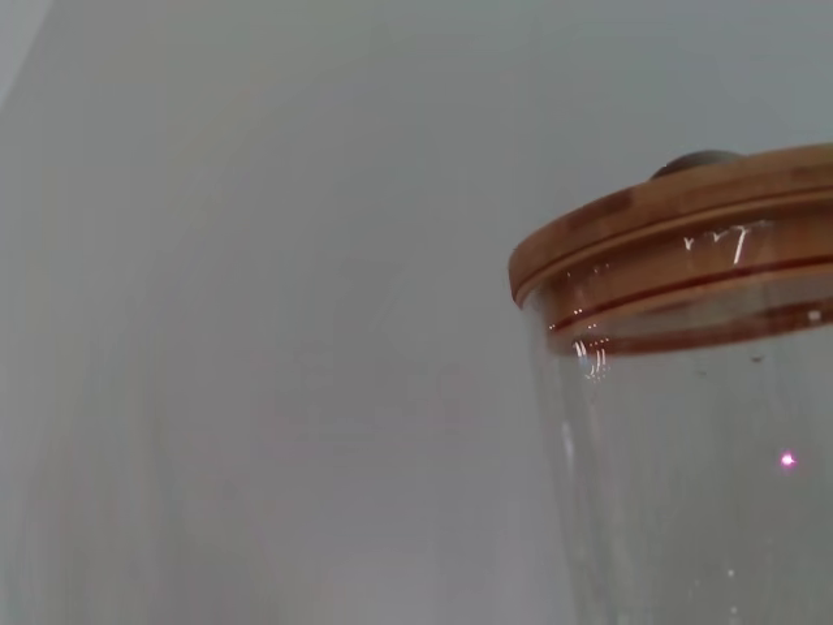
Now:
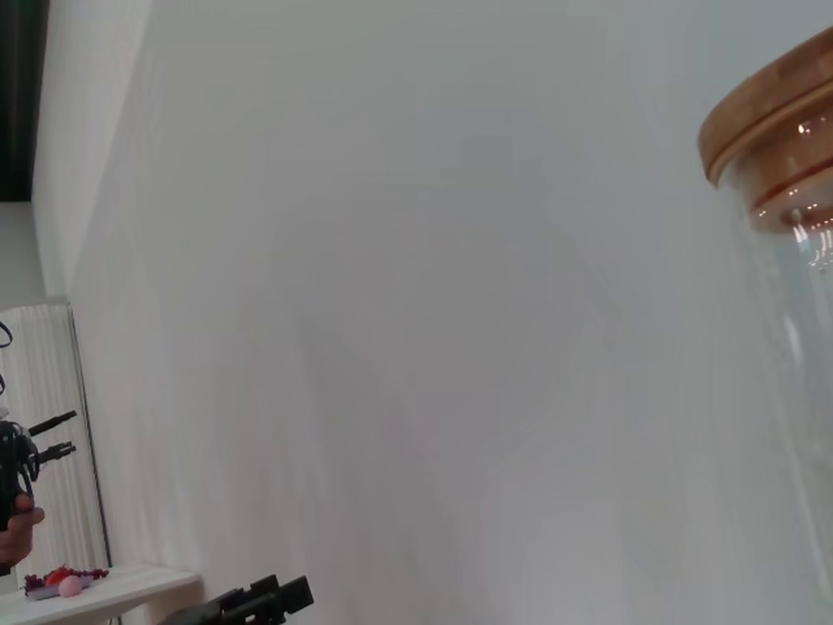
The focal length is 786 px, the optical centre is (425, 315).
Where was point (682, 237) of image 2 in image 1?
[508, 338]
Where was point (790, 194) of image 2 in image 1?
[579, 327]
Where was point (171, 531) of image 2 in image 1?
out of view
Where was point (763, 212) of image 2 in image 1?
[556, 337]
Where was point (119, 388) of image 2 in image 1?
out of view
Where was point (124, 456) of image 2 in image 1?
out of view
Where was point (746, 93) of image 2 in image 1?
[543, 237]
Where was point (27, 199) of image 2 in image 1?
out of view
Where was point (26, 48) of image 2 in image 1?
out of view
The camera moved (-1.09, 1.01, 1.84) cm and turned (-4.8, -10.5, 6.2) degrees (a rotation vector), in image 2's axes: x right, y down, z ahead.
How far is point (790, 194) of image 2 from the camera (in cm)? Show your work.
Same point in image 1: (579, 327)
Lens distortion: small
Corrected for the turn = (579, 327) rotated by (4.8, 10.5, -6.2) degrees = (733, 234)
Parallax in x = 733 - 790 = -57 px
Pixels from centre = 733 - 425 = 308 px
Depth = (focal length × move right - pixels from centre × move ahead) / parallax = (786 × (-1.09) - 308 × 1.84) / (-57) = (-856.74 - 566.72) / (-57) = -1423.46 / (-57) = 25.0 cm
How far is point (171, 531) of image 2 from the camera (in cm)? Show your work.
Same point in image 1: out of view, so can't triangulate
Estimated depth ≈ 223.9 cm
